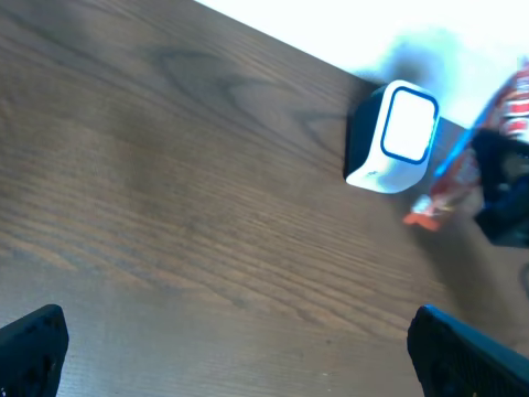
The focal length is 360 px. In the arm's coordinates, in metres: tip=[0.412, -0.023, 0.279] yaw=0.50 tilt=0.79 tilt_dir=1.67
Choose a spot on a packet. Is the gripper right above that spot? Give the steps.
Packet: pixel (452, 185)
Where the gripper would land: (127, 300)
Offset right in the image: about 0.282 m
Offset up in the image: about 0.111 m
Image right, in the arm's axes = (cos(yaw), sin(yaw)) = (cos(0.50), sin(0.50)) = (0.878, 0.479)
Image up, in the arm's axes = (-sin(yaw), cos(yaw)) = (-0.479, 0.878)
Move = offset right * image right + offset up * image up = 0.282 * (0.878, 0.479) + 0.111 * (-0.479, 0.878) = (0.194, 0.233) m
Goal = tip + move = (0.412, -0.023) + (0.194, 0.233) = (0.606, 0.210) m
Length of the move = sqrt(0.194^2 + 0.233^2) = 0.303 m
Lined up (within 0.02 m)? 0.303 >= 0.02, so no
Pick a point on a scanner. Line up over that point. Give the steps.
Scanner: pixel (391, 139)
Where the gripper would land: (127, 300)
Offset right in the image: about 0.282 m
Offset up in the image: about 0.188 m
Image right, in the arm's axes = (cos(yaw), sin(yaw)) = (cos(0.50), sin(0.50)) = (0.878, 0.479)
Image up, in the arm's axes = (-sin(yaw), cos(yaw)) = (-0.479, 0.878)
Move = offset right * image right + offset up * image up = 0.282 * (0.878, 0.479) + 0.188 * (-0.479, 0.878) = (0.158, 0.300) m
Goal = tip + move = (0.412, -0.023) + (0.158, 0.300) = (0.570, 0.277) m
Length of the move = sqrt(0.158^2 + 0.300^2) = 0.339 m
Lined up before the move (within 0.02 m)? 0.339 >= 0.02, so no
